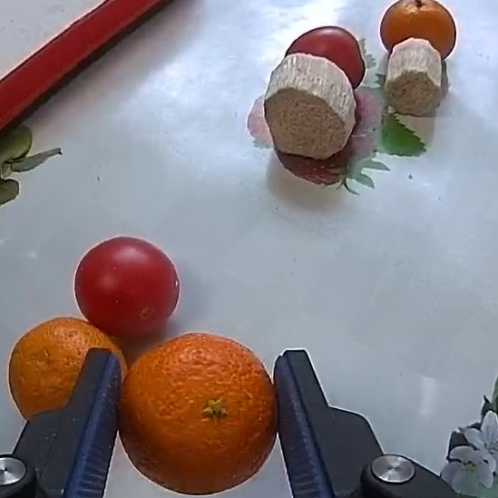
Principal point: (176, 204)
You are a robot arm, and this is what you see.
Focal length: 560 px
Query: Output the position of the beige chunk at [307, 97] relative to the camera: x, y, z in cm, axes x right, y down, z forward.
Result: (4.1, -4.5, 19.8)
